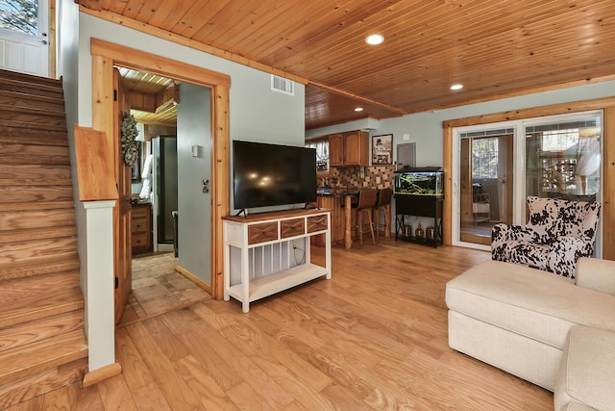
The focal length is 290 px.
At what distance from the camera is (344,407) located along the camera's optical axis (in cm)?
145

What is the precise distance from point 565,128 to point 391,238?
304cm

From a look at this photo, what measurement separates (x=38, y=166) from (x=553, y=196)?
6077 millimetres

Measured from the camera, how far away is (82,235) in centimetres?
187

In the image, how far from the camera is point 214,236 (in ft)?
9.20

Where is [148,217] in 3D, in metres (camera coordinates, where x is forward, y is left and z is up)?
(4.64, 2.55, -0.18)

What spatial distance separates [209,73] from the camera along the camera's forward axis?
2658 mm

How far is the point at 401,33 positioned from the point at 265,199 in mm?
1920

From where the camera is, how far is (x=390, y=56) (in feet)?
9.78

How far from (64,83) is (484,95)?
5.53m

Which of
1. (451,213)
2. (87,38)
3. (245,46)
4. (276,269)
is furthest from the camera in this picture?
(451,213)

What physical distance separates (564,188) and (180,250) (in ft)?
17.1

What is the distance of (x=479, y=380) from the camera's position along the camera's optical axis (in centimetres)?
164

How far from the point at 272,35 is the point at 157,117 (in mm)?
3311

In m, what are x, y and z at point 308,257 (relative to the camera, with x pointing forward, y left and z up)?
(3.56, -0.02, -0.64)

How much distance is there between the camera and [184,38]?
2.51 metres

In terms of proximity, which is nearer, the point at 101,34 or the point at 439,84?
the point at 101,34

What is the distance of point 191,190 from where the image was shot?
3.26 m

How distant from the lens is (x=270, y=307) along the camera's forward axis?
2.63 metres

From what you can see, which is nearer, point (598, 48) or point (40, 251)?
point (40, 251)

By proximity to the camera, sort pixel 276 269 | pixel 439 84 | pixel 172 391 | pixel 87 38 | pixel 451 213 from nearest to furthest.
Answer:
pixel 172 391 → pixel 87 38 → pixel 276 269 → pixel 439 84 → pixel 451 213

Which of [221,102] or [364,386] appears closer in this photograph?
[364,386]

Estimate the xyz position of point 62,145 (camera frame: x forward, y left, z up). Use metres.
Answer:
(2.88, 2.43, 0.59)
